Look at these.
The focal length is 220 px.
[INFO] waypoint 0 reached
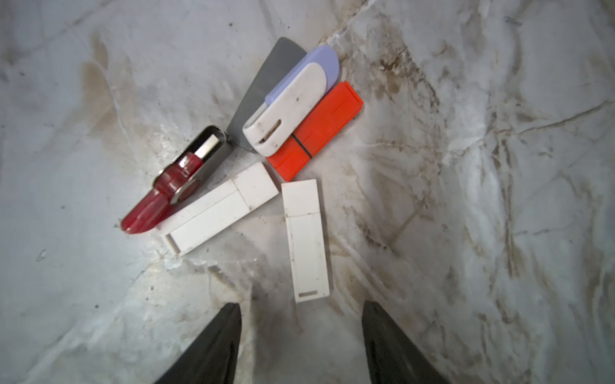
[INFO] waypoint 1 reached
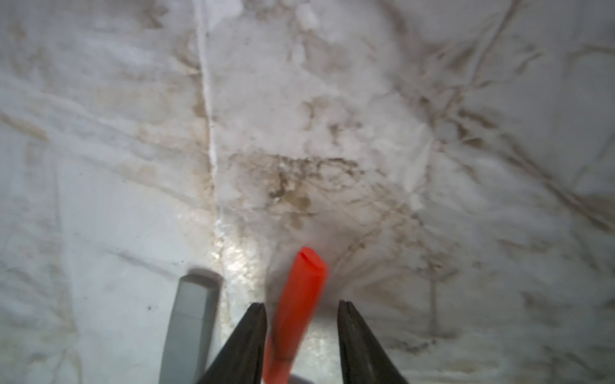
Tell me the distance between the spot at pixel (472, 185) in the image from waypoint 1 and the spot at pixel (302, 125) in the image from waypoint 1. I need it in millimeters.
76 millimeters.

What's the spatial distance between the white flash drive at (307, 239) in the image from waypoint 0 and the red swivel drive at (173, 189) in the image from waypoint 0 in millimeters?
63 millimeters.

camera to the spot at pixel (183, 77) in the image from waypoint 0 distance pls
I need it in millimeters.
106 millimeters.

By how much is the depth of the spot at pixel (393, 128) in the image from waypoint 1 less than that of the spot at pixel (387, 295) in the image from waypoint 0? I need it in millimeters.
28 millimeters.

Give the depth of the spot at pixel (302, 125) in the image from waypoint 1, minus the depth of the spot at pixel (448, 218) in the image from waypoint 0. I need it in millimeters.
-30 millimeters.

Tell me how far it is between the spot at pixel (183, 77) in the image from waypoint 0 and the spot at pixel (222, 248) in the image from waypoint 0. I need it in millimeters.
81 millimeters.

